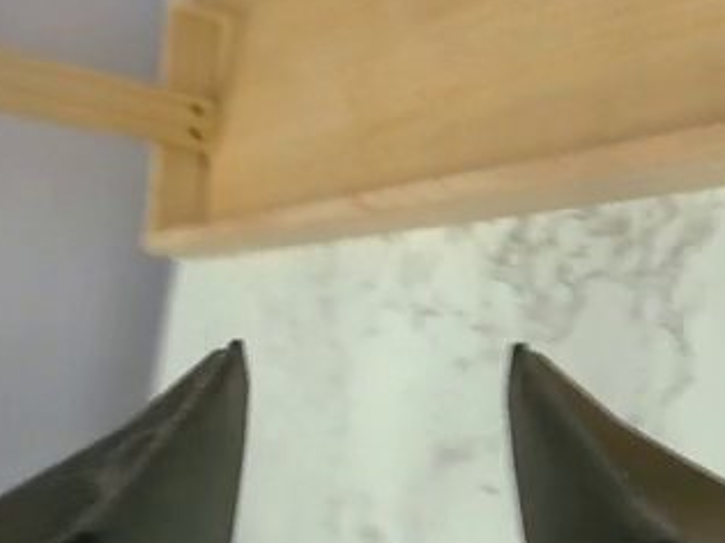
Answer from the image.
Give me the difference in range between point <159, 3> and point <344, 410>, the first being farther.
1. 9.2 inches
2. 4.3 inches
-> 1. 9.2 inches
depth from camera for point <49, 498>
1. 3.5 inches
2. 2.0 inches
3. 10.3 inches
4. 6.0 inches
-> 1. 3.5 inches
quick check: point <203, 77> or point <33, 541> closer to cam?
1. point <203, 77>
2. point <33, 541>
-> 2. point <33, 541>
